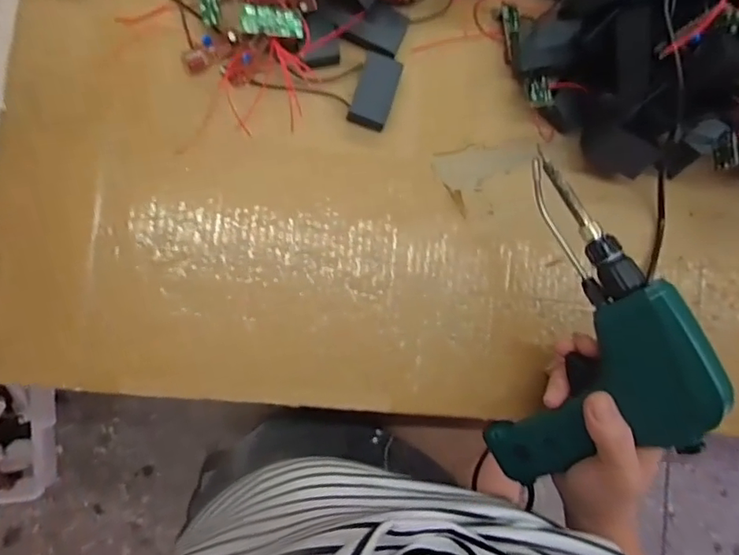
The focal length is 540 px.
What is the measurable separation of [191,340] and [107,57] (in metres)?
0.202

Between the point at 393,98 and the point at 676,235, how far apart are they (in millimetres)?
243

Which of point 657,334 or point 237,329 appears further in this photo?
point 237,329

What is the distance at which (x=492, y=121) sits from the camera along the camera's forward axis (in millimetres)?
412

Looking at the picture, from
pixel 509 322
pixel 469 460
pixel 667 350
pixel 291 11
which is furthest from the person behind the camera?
pixel 469 460

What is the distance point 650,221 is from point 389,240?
20.5 centimetres

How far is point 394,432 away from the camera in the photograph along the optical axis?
0.550 m

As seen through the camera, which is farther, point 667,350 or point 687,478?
point 687,478

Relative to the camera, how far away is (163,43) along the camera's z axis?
1.244 feet

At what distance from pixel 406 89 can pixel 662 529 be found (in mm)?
1335

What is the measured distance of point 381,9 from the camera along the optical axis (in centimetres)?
39.2

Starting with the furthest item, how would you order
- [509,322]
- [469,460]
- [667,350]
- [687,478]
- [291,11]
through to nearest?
1. [687,478]
2. [469,460]
3. [509,322]
4. [291,11]
5. [667,350]

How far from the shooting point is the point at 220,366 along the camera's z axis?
1.229 ft

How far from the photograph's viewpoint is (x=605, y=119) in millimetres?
379

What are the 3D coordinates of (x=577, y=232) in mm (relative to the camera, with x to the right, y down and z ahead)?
(125, -27, 326)

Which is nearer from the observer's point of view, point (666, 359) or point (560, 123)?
point (666, 359)

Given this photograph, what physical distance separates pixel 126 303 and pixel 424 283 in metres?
0.207

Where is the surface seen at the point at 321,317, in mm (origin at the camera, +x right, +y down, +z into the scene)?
(-35, 28, 387)

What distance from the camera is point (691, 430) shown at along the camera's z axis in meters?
0.306

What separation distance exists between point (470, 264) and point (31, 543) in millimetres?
1144

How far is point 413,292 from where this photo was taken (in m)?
0.393

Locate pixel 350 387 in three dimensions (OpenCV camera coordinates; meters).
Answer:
(-0.014, 0.078, 0.386)

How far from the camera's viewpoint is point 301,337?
385mm
